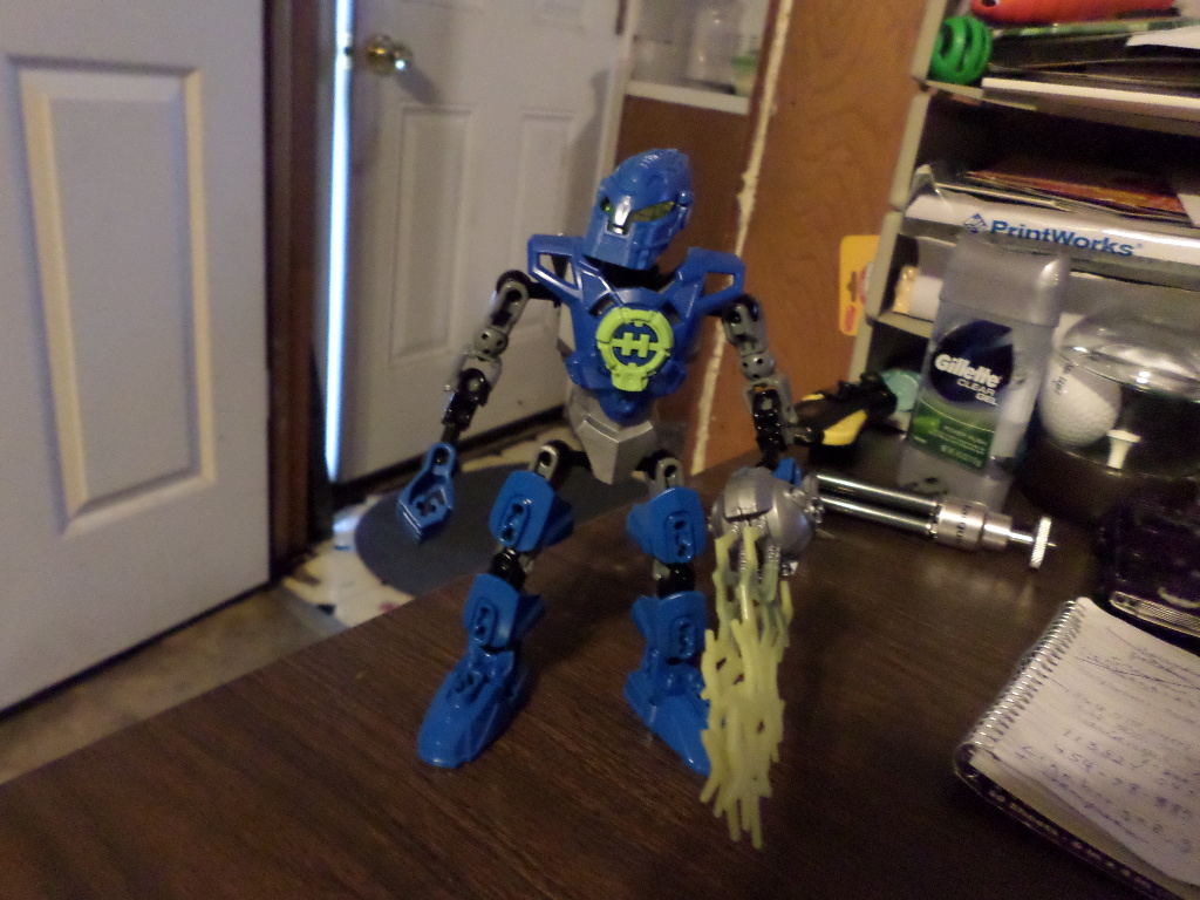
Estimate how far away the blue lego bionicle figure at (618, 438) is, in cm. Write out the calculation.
Edge pixels: (626, 159), (488, 745)
Physical size ≈ 17.2 cm
Apparent size = sqrt((626 - 488)^2 + (745 - 159)^2) = 602 px
Focal length ≈ 870 px
Distance = focal length * physical size / apparent size = 870 * 17.2 / 602 = 24.9 cm
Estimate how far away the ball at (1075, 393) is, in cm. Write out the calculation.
Edge pixels: (1041, 388), (1114, 425)
Physical size ≈ 4.6 cm
Apparent size = sqrt((1114 - 1041)^2 + (425 - 388)^2) = 82 px
Distance = focal length * physical size / apparent size = 870 * 4.6 / 82 = 48.8 cm
